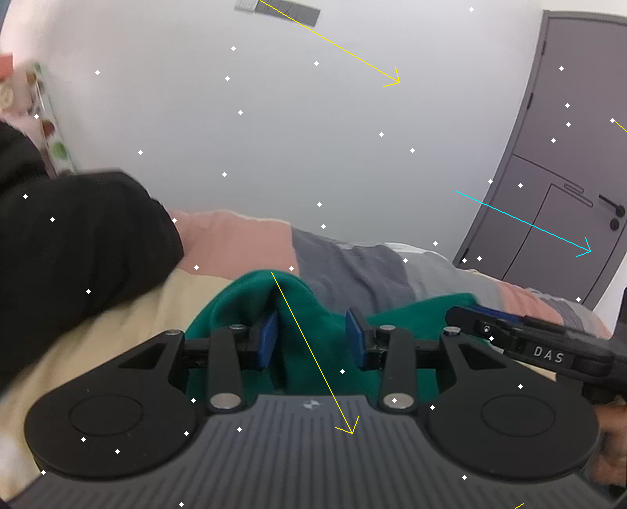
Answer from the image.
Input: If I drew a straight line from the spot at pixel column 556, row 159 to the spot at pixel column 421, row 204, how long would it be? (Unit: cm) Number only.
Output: 81.2
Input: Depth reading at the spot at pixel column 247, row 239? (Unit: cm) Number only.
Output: 34.0
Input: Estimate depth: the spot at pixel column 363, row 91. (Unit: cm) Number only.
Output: 110.4
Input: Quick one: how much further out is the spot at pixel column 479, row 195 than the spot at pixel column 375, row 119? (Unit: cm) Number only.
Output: 29.9
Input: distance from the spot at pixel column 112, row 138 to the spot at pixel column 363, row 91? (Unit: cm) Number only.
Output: 110.5
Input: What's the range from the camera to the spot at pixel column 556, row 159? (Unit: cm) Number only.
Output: 104.1
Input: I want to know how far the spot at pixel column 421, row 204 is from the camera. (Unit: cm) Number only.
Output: 143.9
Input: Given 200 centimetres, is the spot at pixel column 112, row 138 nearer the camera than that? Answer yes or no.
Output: yes
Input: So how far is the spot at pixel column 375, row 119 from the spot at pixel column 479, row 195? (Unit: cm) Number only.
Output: 79.2
